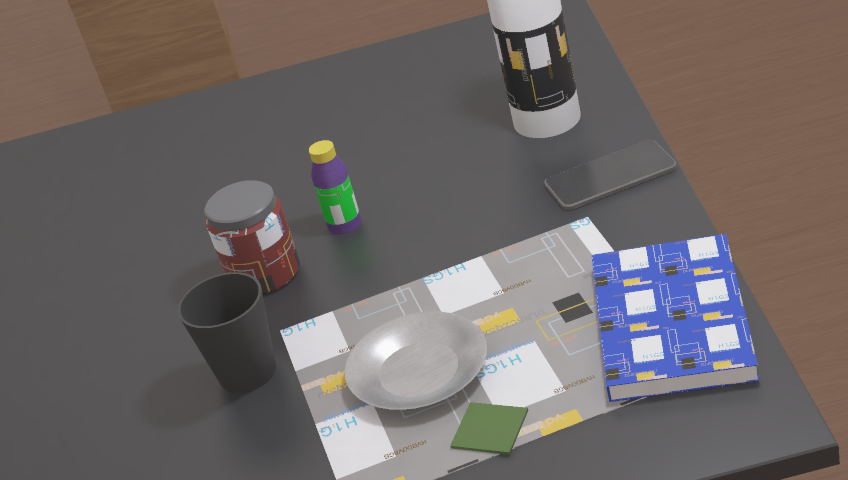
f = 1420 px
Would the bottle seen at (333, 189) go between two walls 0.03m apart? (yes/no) no
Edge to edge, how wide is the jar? 0.09m
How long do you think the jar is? 0.13m
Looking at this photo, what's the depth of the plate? 1.51m
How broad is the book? 0.14m
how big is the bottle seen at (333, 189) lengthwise 0.12m
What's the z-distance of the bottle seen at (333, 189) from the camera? 1.70m
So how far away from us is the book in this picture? 1.45m
